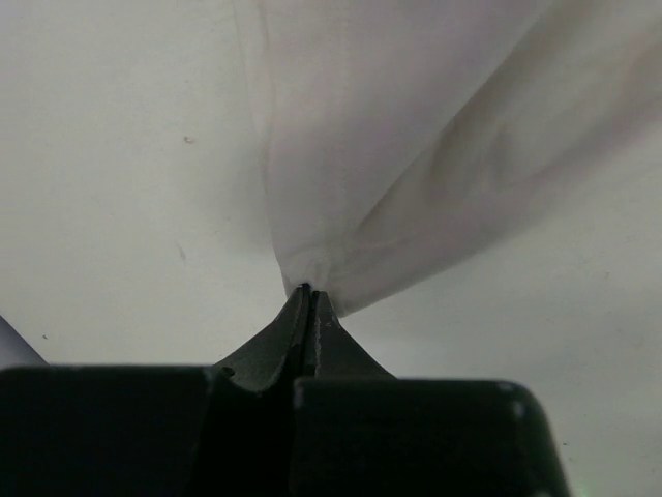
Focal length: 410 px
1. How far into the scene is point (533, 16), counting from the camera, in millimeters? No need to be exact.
113
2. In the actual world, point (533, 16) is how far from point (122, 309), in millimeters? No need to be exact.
205
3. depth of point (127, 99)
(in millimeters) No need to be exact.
142
